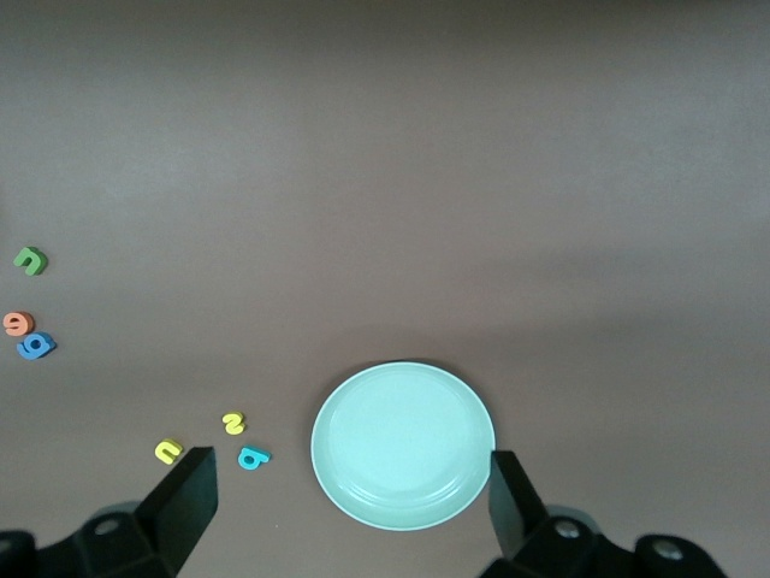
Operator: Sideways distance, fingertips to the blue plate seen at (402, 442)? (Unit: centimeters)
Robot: 3.0 cm to the right
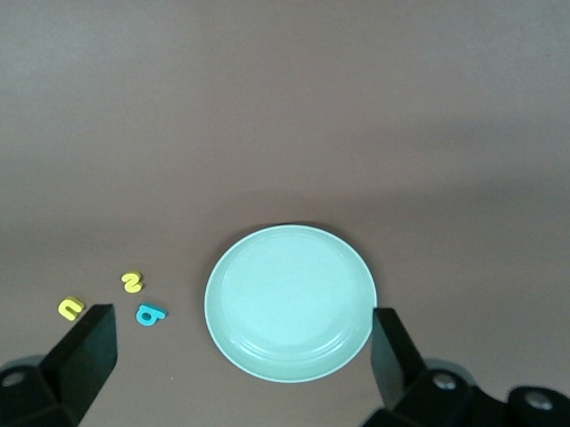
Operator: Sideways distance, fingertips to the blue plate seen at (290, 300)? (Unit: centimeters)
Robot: 3.0 cm to the right
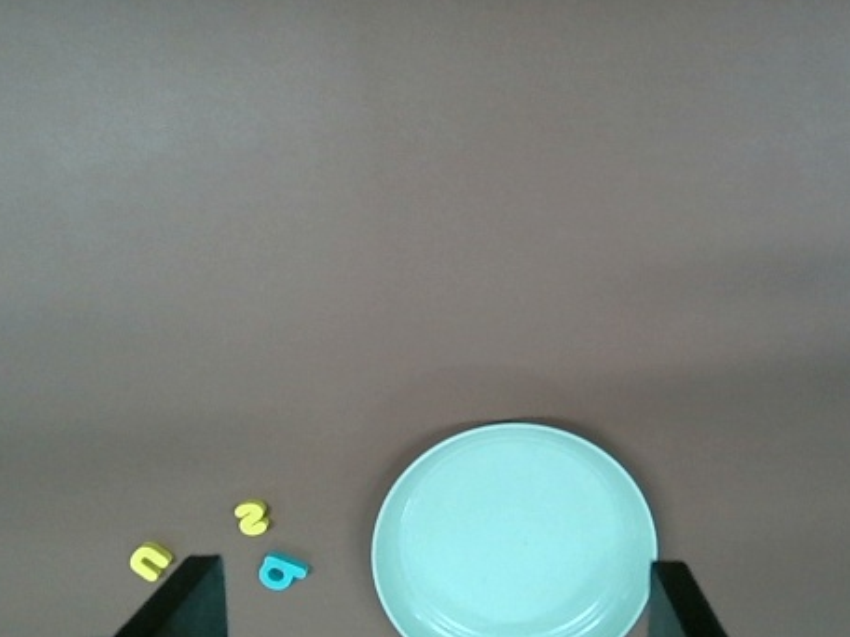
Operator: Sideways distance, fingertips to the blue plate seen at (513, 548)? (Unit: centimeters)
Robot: 3.0 cm to the right
